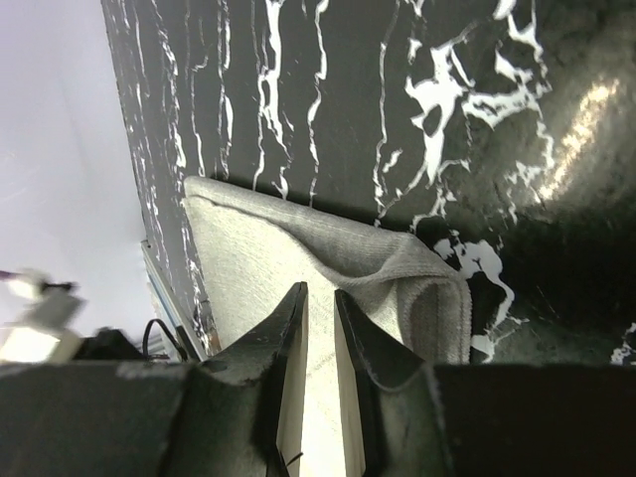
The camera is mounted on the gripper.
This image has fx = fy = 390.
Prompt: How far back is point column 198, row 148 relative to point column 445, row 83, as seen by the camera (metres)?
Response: 0.196 meters

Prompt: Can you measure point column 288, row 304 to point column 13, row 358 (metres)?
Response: 0.252 meters

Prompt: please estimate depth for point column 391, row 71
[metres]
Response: 0.127 meters

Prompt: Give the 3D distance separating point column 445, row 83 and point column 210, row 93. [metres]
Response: 0.189 meters

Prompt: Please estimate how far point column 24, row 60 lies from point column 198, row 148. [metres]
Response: 0.354 meters

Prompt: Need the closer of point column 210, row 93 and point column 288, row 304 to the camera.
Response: point column 288, row 304

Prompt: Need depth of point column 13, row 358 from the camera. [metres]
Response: 0.260 meters

